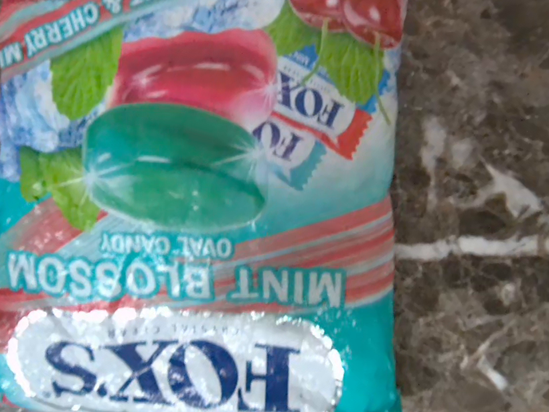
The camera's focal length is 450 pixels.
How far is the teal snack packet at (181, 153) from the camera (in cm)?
12.6
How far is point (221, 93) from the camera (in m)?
0.117
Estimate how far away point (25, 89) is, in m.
0.124
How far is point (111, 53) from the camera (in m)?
0.120
